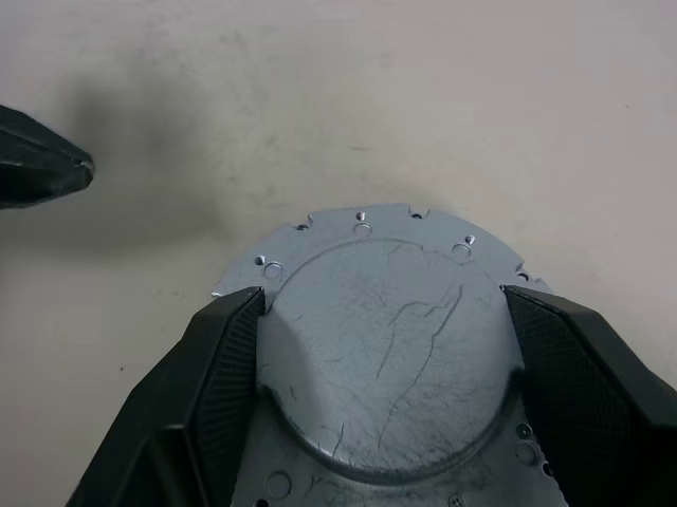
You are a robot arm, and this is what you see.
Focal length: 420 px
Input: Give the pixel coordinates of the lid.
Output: column 385, row 337
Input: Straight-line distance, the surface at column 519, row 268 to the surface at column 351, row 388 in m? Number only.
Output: 0.054
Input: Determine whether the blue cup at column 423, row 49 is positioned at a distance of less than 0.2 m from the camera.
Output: Not in frame
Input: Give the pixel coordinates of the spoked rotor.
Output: Can't see any spoked rotor
